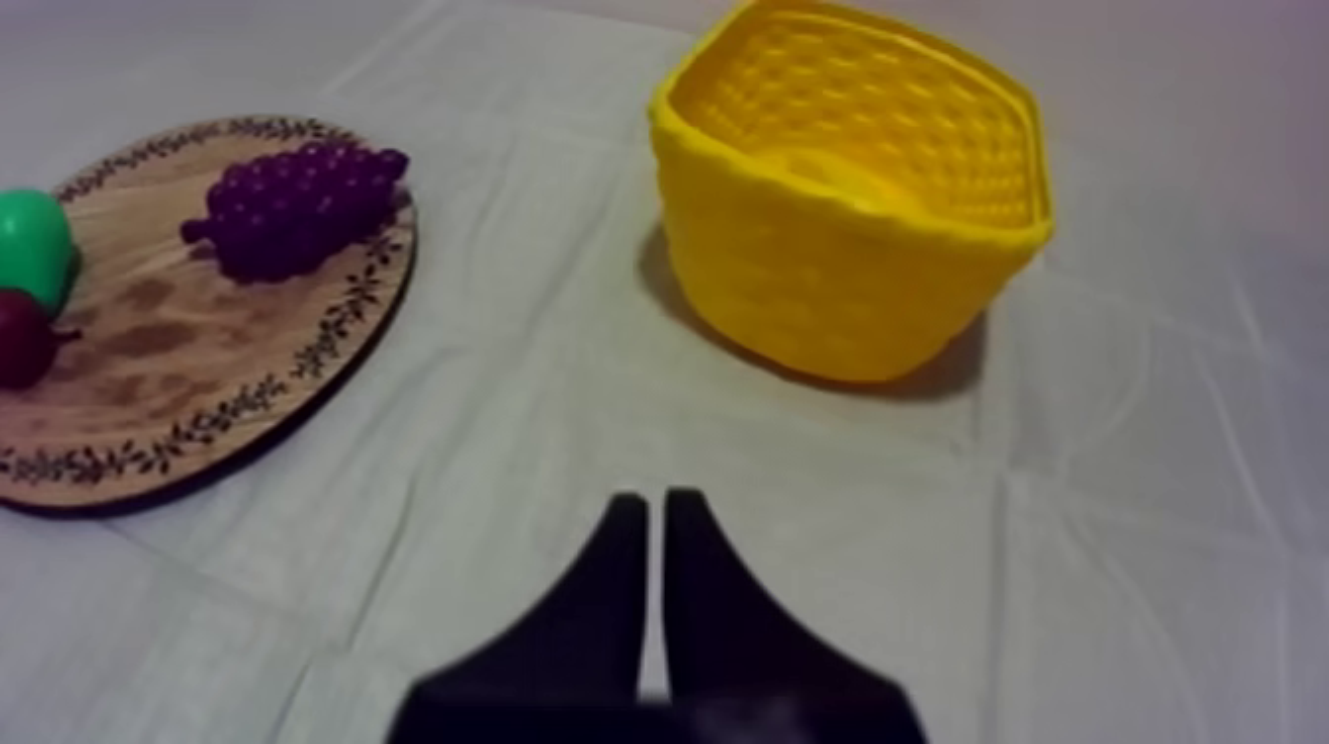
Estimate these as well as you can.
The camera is 26cm above the work surface.
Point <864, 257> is 9cm above the work surface.
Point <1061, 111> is 3cm above the work surface.
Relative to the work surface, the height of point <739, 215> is 9cm.
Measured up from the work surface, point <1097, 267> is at 0cm.
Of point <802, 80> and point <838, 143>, point <838, 143> is lower.
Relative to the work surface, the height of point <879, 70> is 8cm.
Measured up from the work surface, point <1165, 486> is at 0cm.
